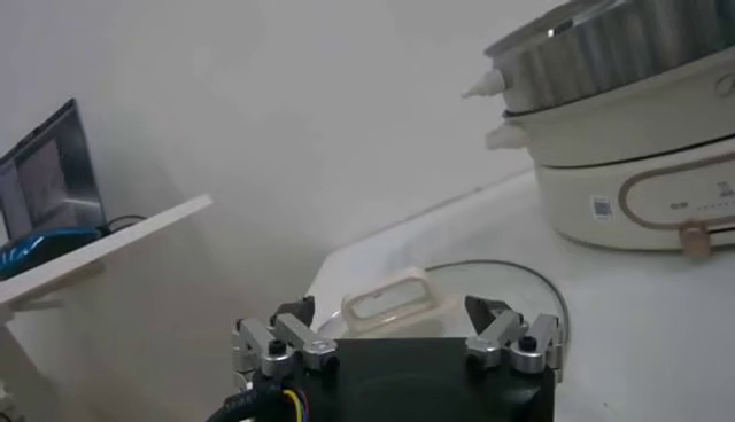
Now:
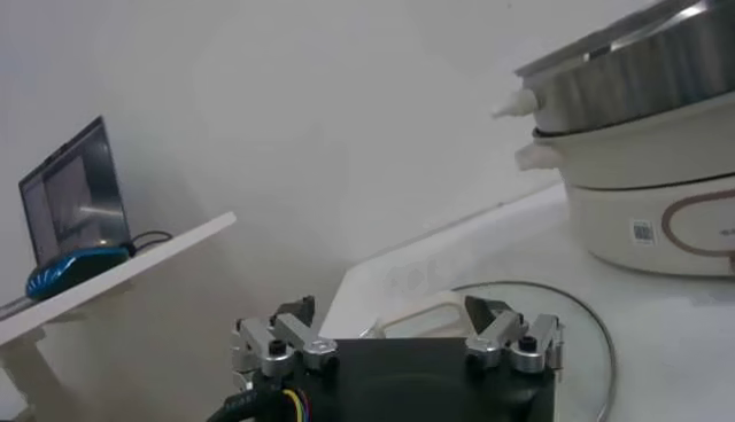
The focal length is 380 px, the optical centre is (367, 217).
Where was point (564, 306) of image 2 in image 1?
[531, 284]
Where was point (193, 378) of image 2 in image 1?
[174, 365]
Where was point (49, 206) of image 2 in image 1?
[23, 191]
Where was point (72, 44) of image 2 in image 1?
[42, 21]
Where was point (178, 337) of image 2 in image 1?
[159, 323]
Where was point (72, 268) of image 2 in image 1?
[40, 248]
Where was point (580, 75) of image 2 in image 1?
[544, 52]
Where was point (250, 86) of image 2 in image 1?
[229, 68]
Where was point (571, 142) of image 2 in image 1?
[536, 120]
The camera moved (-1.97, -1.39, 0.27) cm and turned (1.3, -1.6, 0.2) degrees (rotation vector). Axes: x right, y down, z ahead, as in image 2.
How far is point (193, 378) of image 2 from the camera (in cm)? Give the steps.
Match in image 1: (174, 365)
Lens distortion: small
Corrected for the turn = (174, 365) rotated by (-1.3, 1.6, -0.2) degrees = (186, 374)
Disparity in x = 186 - 193 = -7 px, too small to triangulate
Depth by eye ≈ 101.0 cm
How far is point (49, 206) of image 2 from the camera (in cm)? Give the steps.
Match in image 1: (23, 191)
Lens distortion: small
Corrected for the turn = (23, 191) rotated by (-1.3, 1.6, -0.2) degrees = (42, 201)
Disparity in x = 42 - 49 = -7 px, too small to triangulate
Depth by eye ≈ 88.9 cm
